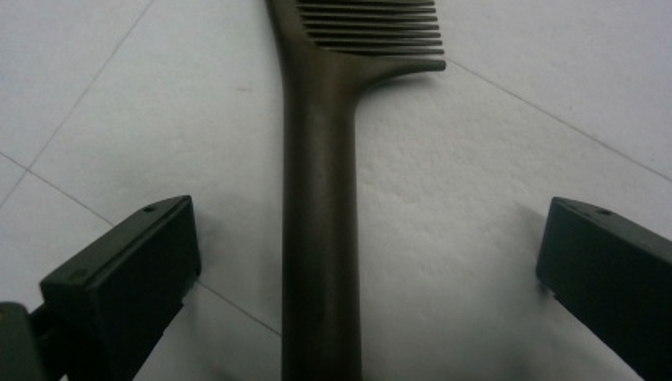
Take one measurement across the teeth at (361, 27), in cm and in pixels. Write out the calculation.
Real size ~ 3.9 cm
Edge pixels: (306, 27), (436, 27)
Size in pixels = 436 - 306 = 130 px
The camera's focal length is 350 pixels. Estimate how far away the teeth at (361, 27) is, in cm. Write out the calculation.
Depth = focal length * real size / size in pixels = 350 * 3.9 / 130 = 10.5 cm
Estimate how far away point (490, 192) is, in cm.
10.0
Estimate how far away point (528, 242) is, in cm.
9.8
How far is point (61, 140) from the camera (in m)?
0.103
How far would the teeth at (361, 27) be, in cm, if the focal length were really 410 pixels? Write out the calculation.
Depth = focal length * real size / size in pixels = 410 * 3.9 / 130 = 12.3 cm
